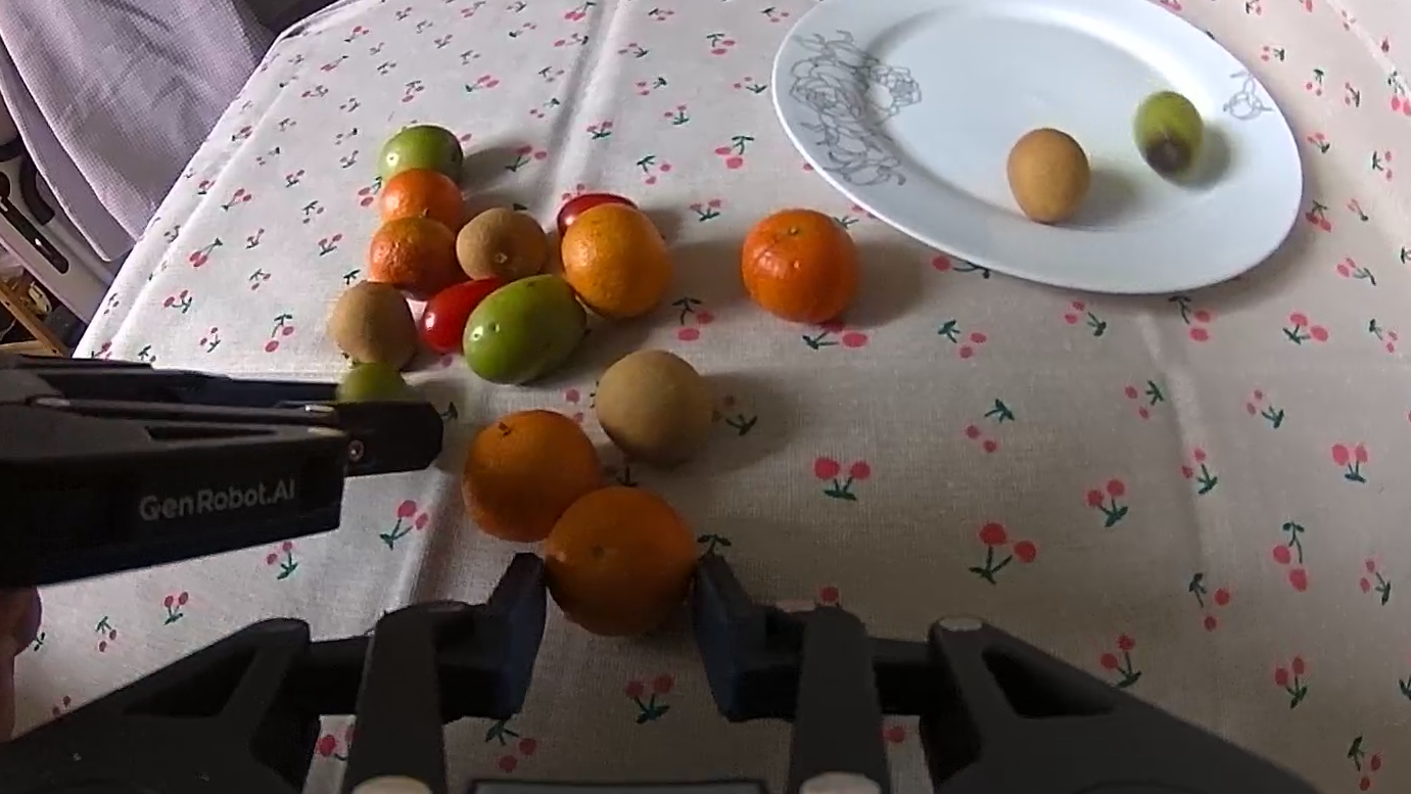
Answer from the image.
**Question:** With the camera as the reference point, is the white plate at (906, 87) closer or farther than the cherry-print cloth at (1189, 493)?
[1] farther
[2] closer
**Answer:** 1

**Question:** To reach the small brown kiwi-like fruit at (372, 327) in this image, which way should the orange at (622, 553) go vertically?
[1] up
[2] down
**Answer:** 1

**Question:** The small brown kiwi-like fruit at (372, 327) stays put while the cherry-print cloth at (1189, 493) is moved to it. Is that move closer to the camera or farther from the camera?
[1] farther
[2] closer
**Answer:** 1

